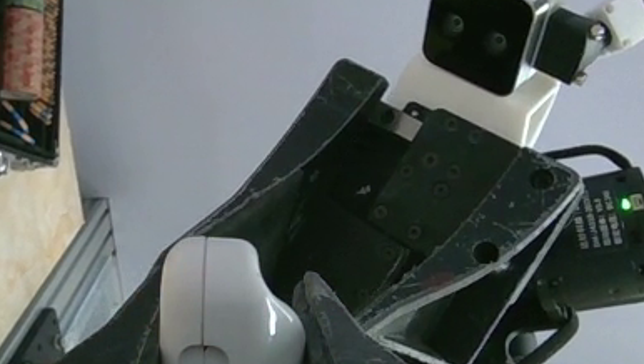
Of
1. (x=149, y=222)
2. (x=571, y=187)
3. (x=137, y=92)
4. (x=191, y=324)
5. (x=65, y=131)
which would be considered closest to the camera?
(x=191, y=324)

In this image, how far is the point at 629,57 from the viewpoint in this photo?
783 mm

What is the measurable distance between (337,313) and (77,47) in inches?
28.87

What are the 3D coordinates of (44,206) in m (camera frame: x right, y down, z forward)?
(-0.272, 0.024, 0.679)

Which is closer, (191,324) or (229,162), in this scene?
(191,324)

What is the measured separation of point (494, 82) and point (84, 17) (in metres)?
0.59

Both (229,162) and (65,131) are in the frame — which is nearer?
(65,131)

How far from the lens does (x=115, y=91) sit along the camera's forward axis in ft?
2.61

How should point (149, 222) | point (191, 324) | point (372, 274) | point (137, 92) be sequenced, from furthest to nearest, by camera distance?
1. point (149, 222)
2. point (137, 92)
3. point (372, 274)
4. point (191, 324)

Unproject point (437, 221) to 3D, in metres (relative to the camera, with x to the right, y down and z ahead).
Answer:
(0.041, 0.014, 0.269)

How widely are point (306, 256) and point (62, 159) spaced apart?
1.706 feet

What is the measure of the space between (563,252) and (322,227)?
111mm

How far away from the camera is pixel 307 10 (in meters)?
0.76

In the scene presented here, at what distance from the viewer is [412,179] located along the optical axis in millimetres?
276

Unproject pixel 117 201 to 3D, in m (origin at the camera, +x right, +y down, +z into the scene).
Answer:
(-0.249, 0.023, 0.855)

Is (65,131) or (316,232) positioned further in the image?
(65,131)

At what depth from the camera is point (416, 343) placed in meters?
0.25

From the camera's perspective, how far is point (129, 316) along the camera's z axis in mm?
110

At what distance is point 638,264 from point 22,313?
513 mm

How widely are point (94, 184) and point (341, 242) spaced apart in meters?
0.63

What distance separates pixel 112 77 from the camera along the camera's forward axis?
78.9 centimetres

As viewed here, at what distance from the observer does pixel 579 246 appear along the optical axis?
320 millimetres

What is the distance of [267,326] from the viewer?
99 millimetres
